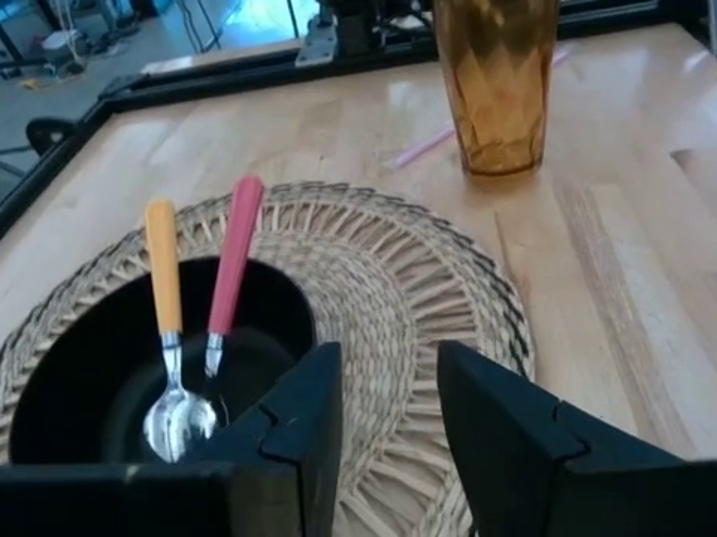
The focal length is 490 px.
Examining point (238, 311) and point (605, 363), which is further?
point (238, 311)

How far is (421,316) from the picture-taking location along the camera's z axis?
1.022 ft

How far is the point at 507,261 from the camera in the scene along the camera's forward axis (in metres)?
0.340

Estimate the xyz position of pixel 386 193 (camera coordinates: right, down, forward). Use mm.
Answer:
(23, -65, 422)

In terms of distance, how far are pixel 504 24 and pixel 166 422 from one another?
0.312m

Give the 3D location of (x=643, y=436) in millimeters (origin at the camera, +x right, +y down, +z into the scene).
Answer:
(139, 82, 239)

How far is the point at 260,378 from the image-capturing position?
295 mm

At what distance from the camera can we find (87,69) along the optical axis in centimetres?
370.2

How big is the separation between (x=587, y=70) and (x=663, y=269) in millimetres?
294

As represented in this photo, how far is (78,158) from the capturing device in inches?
23.29

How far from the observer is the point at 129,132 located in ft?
2.038

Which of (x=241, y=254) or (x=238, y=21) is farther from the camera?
(x=238, y=21)

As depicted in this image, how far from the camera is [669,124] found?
1.383 ft

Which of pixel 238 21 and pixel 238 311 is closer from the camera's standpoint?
pixel 238 311

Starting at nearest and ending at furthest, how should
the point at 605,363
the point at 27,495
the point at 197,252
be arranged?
1. the point at 27,495
2. the point at 605,363
3. the point at 197,252

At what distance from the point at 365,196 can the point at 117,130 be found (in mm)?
413

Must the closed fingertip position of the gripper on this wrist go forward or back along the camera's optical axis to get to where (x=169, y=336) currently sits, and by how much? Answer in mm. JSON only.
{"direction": "forward", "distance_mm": 158}

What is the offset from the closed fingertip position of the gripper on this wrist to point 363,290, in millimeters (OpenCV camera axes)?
(-3, -5, 227)

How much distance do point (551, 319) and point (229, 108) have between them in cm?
48.3

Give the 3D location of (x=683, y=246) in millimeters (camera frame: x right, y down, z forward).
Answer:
(212, -14, 322)

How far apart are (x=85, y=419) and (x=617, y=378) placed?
297 mm

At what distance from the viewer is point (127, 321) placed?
0.963 ft

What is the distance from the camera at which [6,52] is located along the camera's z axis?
3.978m

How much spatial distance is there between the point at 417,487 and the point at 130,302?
0.648ft

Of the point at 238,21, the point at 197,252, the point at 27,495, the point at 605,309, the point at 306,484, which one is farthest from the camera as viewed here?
the point at 238,21

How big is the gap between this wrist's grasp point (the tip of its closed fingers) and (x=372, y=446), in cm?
16.2

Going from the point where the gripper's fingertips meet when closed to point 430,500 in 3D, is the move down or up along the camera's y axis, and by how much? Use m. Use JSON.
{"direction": "down", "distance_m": 0.090}
